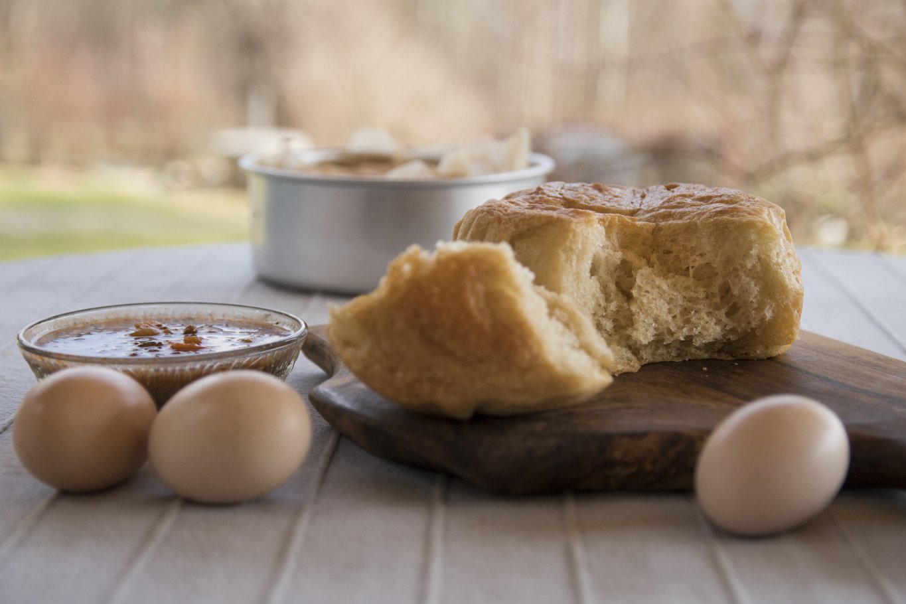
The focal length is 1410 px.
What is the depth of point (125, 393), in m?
0.567
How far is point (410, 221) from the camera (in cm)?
86.1
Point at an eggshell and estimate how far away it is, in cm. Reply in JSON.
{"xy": [230, 437], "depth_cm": 54.6}
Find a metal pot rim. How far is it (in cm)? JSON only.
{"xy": [380, 182], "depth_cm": 85.4}
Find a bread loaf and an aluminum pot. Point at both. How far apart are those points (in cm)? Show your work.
Bread loaf: at (658, 266), depth ≈ 67.5 cm
Aluminum pot: at (359, 219), depth ≈ 86.3 cm
Gap in the image plane ≈ 16.0 cm
Depth gap = 86.3 - 67.5 = 18.8 cm
Total distance = √(gap in the image plane² + depth gap²) = √(16.0² + 18.8²) = 24.7 cm
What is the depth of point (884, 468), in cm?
57.0
